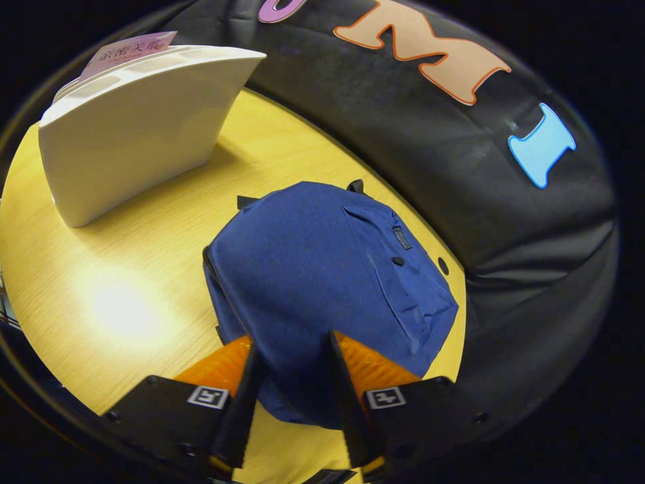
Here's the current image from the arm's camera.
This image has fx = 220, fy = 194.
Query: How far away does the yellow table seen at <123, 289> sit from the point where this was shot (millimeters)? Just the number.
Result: 114
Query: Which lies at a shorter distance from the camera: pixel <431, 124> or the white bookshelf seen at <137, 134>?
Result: white bookshelf seen at <137, 134>
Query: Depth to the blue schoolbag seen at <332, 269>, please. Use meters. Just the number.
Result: 0.195
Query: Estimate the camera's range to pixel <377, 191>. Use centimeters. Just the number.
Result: 47.1
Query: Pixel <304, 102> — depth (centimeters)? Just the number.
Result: 50.5
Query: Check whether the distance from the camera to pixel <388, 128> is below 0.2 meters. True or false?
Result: false
